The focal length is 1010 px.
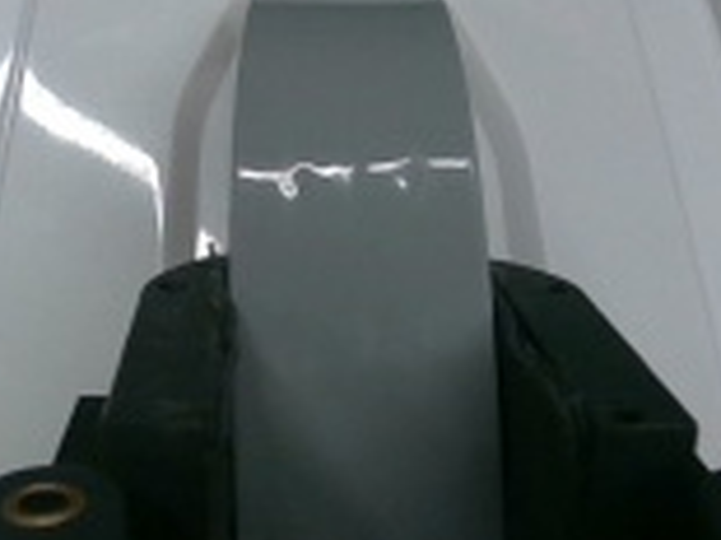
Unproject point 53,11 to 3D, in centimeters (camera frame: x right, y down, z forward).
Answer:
(-5.2, -4.3, 16.6)

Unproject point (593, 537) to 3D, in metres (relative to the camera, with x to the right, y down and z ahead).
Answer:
(0.017, 0.020, 0.076)

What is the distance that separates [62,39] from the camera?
0.164 metres

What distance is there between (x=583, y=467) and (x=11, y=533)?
4.1 centimetres

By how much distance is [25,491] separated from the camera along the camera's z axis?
0.069 m

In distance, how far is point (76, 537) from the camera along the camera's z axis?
0.064 meters

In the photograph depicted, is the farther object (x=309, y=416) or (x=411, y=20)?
(x=411, y=20)

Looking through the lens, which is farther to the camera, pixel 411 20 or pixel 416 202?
pixel 411 20

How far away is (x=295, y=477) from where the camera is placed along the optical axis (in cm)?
8.8

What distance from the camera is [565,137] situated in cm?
18.0

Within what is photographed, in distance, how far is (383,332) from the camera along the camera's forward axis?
0.297 feet

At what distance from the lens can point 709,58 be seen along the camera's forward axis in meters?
0.189

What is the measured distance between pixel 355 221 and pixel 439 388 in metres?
0.017

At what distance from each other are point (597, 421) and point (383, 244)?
27 mm

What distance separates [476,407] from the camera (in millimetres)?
90

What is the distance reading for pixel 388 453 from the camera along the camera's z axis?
0.089 metres

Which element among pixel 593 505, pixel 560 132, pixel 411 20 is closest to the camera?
pixel 593 505

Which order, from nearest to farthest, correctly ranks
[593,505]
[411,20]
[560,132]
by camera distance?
[593,505] → [411,20] → [560,132]

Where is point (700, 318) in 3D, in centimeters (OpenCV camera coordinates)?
(5.4, 0.8, 16.8)

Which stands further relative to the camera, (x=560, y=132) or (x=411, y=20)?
(x=560, y=132)

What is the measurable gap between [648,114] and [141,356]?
128 millimetres

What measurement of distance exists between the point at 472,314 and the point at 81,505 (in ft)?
0.129
